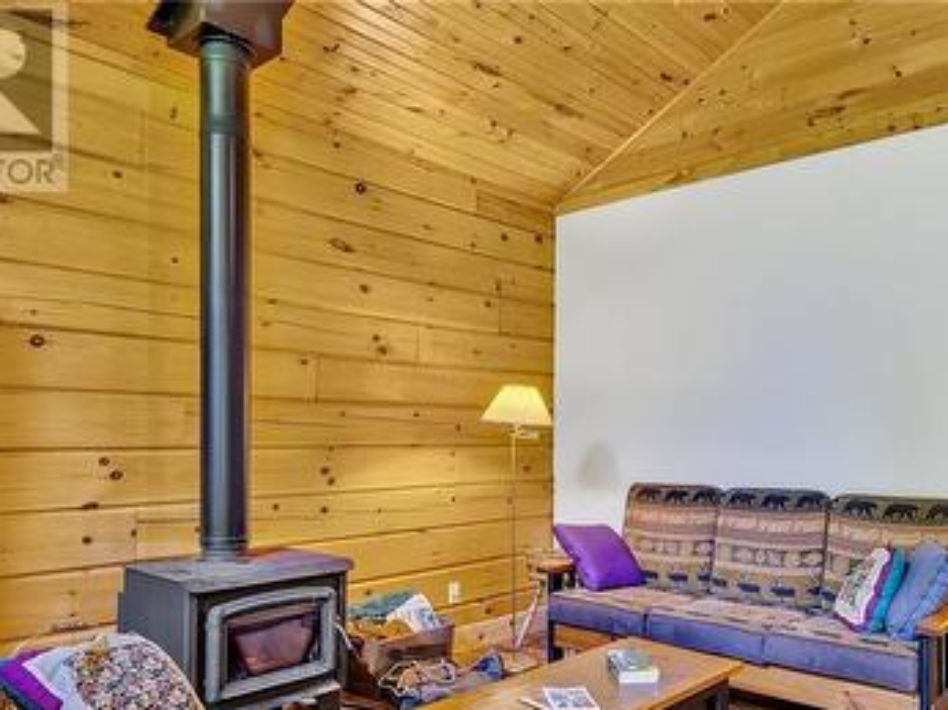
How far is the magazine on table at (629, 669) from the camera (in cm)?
259.6
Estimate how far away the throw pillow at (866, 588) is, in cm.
326.4
